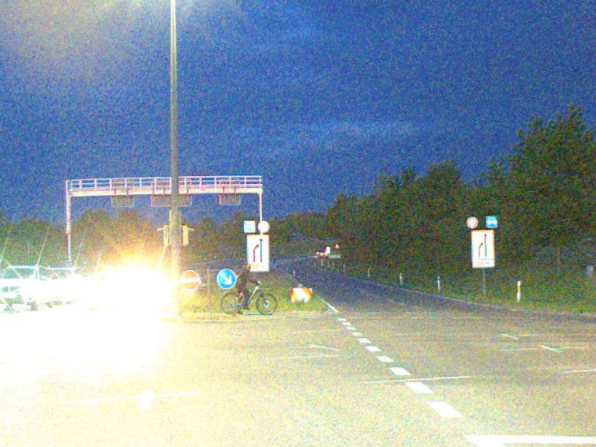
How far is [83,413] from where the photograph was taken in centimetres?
1404

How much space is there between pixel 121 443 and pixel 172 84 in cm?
3171

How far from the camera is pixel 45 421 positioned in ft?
43.0

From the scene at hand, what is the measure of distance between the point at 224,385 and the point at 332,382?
1.64 m

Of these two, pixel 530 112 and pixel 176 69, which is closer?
pixel 176 69

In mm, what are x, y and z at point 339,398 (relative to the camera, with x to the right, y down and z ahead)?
(519, 2076, 15785)

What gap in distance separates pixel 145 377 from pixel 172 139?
23.8 m

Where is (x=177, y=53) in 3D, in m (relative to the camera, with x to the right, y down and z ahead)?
(-4.01, -5.36, 42.58)

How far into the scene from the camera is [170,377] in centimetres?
1914

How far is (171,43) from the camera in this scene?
139 feet

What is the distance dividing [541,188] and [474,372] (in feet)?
172

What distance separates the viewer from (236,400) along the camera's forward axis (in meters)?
15.6

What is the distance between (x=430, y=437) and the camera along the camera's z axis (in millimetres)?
12004

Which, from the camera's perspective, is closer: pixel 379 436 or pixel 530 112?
pixel 379 436

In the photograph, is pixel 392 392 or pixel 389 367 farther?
pixel 389 367

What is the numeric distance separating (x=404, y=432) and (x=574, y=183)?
57429 millimetres

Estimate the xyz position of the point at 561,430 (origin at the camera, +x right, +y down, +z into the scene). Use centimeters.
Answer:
(263, 197, 1261)

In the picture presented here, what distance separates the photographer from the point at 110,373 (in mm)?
19697

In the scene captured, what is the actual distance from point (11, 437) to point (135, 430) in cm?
124

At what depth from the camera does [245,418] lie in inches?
540

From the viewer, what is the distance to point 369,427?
41.8ft

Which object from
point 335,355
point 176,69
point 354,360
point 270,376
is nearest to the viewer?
point 270,376

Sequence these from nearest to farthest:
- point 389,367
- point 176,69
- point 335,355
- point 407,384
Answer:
point 407,384, point 389,367, point 335,355, point 176,69
